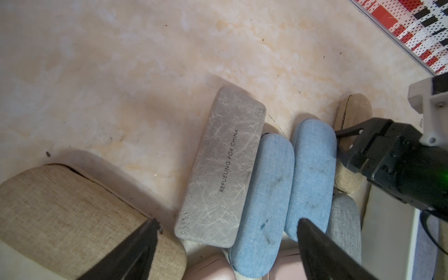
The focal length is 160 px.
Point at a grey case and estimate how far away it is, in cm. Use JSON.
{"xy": [207, 224], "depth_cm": 15.7}
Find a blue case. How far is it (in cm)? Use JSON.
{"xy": [252, 253], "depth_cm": 16.8}
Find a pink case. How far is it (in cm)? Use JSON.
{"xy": [213, 268], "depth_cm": 16.3}
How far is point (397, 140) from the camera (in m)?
0.17
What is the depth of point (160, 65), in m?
0.20
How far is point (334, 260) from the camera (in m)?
0.06
